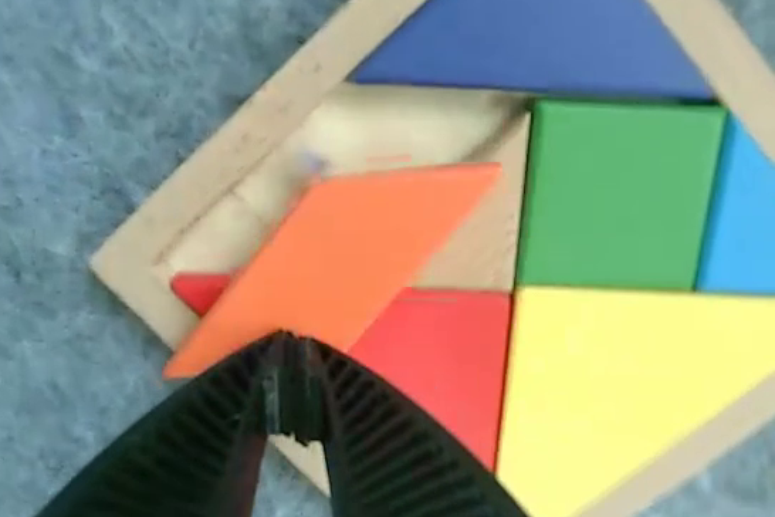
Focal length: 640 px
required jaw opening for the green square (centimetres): 3.5
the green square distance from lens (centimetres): 12.1
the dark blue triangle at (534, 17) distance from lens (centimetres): 11.3
